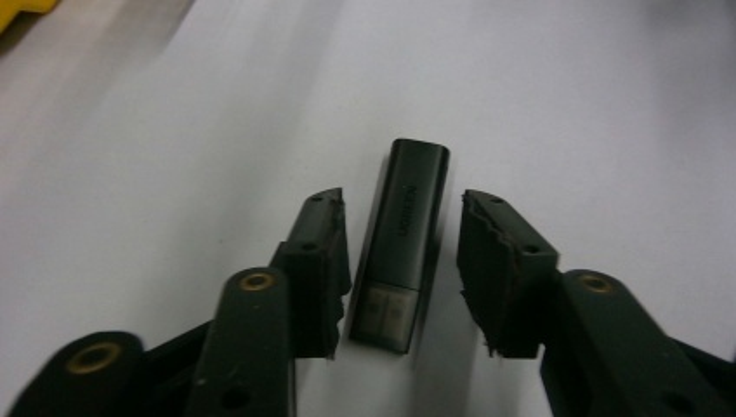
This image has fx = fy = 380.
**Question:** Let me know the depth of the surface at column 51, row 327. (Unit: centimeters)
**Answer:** 10.6

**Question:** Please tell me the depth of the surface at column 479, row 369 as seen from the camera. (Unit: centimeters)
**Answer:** 9.8

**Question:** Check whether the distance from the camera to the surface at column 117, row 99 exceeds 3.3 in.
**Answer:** Yes.

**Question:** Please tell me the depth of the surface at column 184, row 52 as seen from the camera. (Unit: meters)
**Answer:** 0.148

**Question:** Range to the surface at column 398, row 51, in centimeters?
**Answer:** 14.4

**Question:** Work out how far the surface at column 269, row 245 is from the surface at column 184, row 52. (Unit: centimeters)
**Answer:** 9.1

